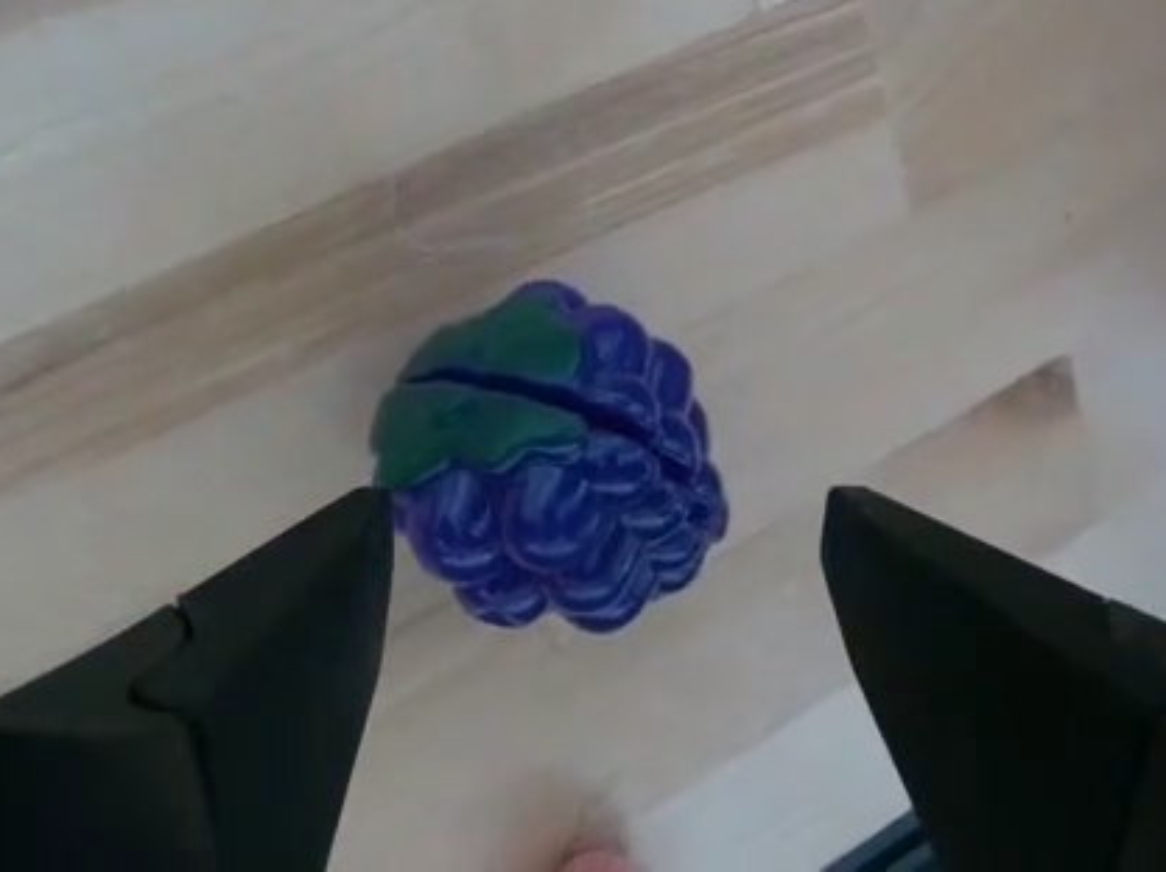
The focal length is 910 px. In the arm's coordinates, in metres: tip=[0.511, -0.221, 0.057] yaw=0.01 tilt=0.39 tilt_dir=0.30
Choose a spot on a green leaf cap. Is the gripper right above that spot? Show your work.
Green leaf cap: pixel (465, 426)
Spot straight below the gripper: (583, 505)
Offset right in the picture ≈ -0.012 m
Offset up in the picture ≈ 0.009 m
Picture right, in the arm's axes = (cos(yaw), sin(yaw)) = (cos(0.01), sin(0.01)) = (1.000, 0.010)
Picture up, in the arm's axes = (-sin(yaw), cos(yaw)) = (-0.010, 1.000)
Move = offset right × picture right + offset up × picture up = -0.012 × (1.000, 0.010) + 0.009 × (-0.010, 1.000) = (-0.012, 0.009) m
Goal = tip + move = (0.511, -0.221) + (-0.012, 0.009) = (0.499, -0.212) m
Distance to move = √((-0.012)² + 0.009²) = 0.015 m
Lined up (within 0.02 m)? 0.015 < 0.02, so yes
